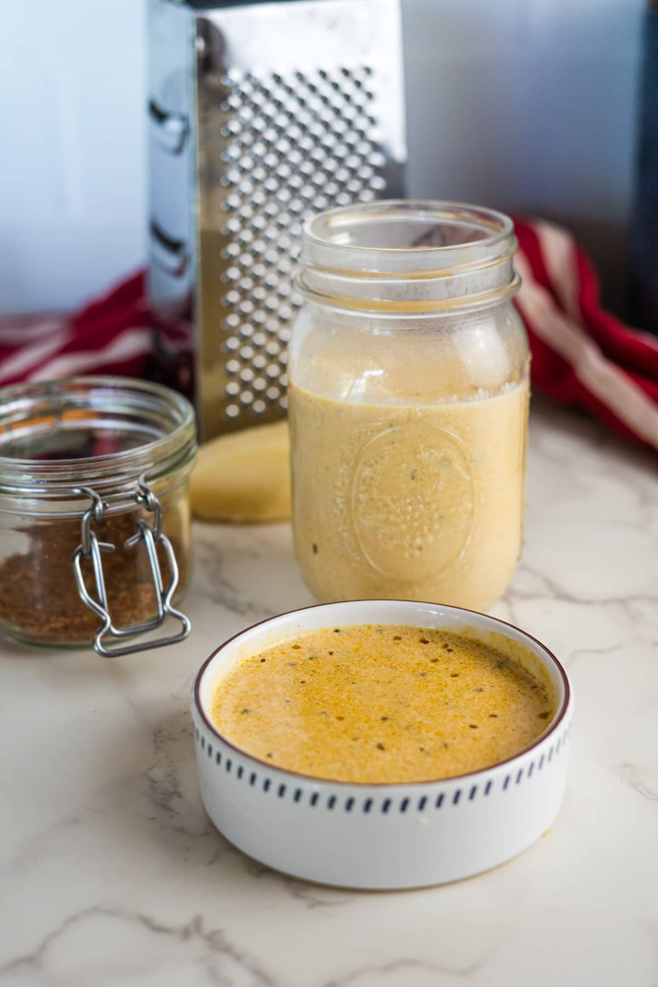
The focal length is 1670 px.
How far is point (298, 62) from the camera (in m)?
0.716
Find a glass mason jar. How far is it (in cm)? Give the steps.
Pixel: (409, 403)
Opposite edges: (407, 202), (409, 598)
Apparent size = √((409 − 407)² + (598 − 202)²) = 396 px
True size ≈ 13.5 cm
Distance from the camera = focal length × true size ÷ apparent size = 1670 × 13.5 ÷ 396 = 56.9 cm
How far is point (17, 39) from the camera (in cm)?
80.5
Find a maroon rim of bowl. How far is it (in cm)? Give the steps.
Pixel: (380, 784)
Opposite edges: (196, 701), (569, 701)
Apparent size = 569 − 196 = 373 px
True size ≈ 10.6 cm
Distance from the camera = focal length × true size ÷ apparent size = 1670 × 10.6 ÷ 373 = 47.5 cm
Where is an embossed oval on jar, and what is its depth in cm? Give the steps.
Pixel: (412, 501)
Opposite edges: (408, 580), (417, 420)
Apparent size = √((417 − 408)² + (580 − 420)²) = 160 px
True size ≈ 5.4 cm
Distance from the camera = focal length × true size ÷ apparent size = 1670 × 5.4 ÷ 160 = 56.4 cm
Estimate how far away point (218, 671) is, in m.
0.510
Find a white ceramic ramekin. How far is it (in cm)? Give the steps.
Pixel: (379, 810)
Opposite edges: (198, 769), (562, 793)
Apparent size = √((562 − 198)² + (793 − 769)²) = 365 px
True size ≈ 10.1 cm
Distance from the camera = focal length × true size ÷ apparent size = 1670 × 10.1 ÷ 365 = 46.2 cm
